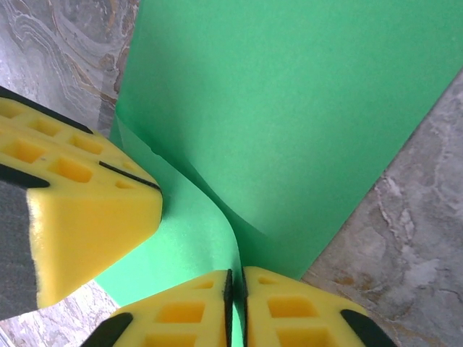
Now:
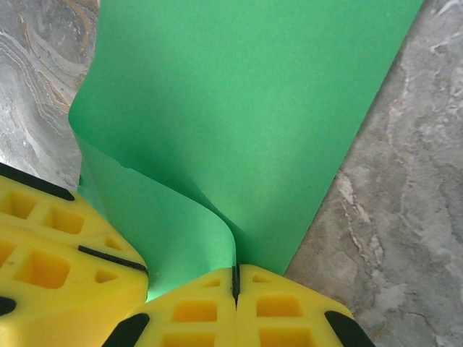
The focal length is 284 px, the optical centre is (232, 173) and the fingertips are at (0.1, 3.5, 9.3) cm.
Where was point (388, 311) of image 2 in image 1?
[418, 288]
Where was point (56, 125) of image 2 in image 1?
[80, 106]
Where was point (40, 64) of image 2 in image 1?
[66, 46]
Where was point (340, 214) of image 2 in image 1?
[369, 188]
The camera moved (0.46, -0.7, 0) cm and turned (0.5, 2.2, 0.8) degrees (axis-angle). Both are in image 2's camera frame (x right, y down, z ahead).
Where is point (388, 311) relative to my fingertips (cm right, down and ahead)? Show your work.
In image 1: (418, 288)
Lens distortion: small
Corrected for the turn = (418, 288) rotated by (-0.5, -2.2, -0.8) degrees = (405, 286)
Disparity in y = 286 - 311 = -25 px
Pixels from centre = 286 - 173 = 113 px
Depth = (focal length · move down - pixels from centre · move ahead) / disparity = (284 · (-0.7) - 113 · 0) / (-25) = (-198.8 - 0) / (-25) = -198.8 / (-25) = 8.0 cm
Right of the camera = (x - centre x) · depth / focal length = (388 - 232) · 8.0 / 284 = 4.4 cm
Down from the camera = (y - centre y) · depth / focal length = (311 - 173) · 8.0 / 284 = 3.9 cm
Offset = (right, down, depth) - fingertips = (4.4, 3.9, 8.0) - (0.1, 3.5, 9.3) = (4.3, 0.4, -1.3) cm
Would closing now pinch that exact spot? maybe
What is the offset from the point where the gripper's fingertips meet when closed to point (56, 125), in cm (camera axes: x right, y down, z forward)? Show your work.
In image 1: (80, 106)
Lens distortion: small
Corrected for the turn = (80, 106) rotated by (-0.5, -2.2, -0.8) degrees = (65, 109)
Disparity in y = 109 - 125 = -16 px
Pixels from centre = 109 - 173 = -64 px
Depth = (focal length · move down - pixels from centre · move ahead) / disparity = (284 · (-0.7) - (-64) · 0) / (-16) = (-198.8 - 0) / (-16) = -198.8 / (-16) = 12.4 cm
Right of the camera = (x - centre x) · depth / focal length = (56 - 232) · 12.4 / 284 = -7.7 cm
Down from the camera = (y - centre y) · depth / focal length = (125 - 173) · 12.4 / 284 = -2.1 cm
Offset = (right, down, depth) - fingertips = (-7.7, -2.1, 12.4) - (0.1, 3.5, 9.3) = (-7.8, -5.6, 3.1) cm
Would closing now pinch that exact spot? no
